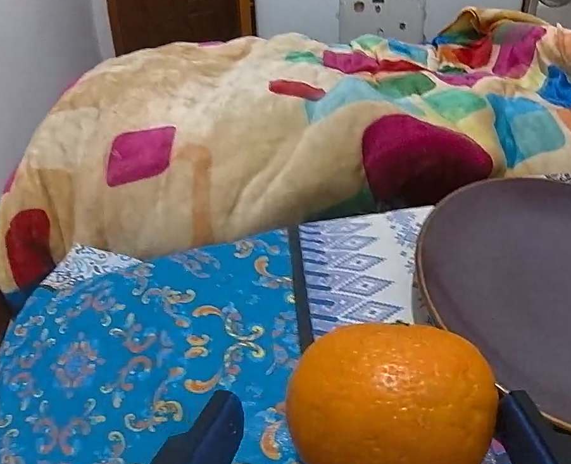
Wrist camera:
Prompt: Work out how far the surface at column 288, row 416 is from the surface at column 263, row 411.
A) 0.051 m B) 0.010 m C) 0.030 m D) 0.018 m
Response: A

Prompt: Estimate the distance from the camera to the surface at column 330, row 103.
A) 0.627 m B) 0.436 m C) 0.904 m D) 0.302 m
Response: B

Prompt: Between the surface at column 521, row 254 and the surface at column 288, row 416, what's closest to the camera?
A) the surface at column 521, row 254 B) the surface at column 288, row 416
Response: B

Prompt: What depth does the camera see the surface at column 352, row 381 at?
A) 0.092 m B) 0.179 m
Response: A

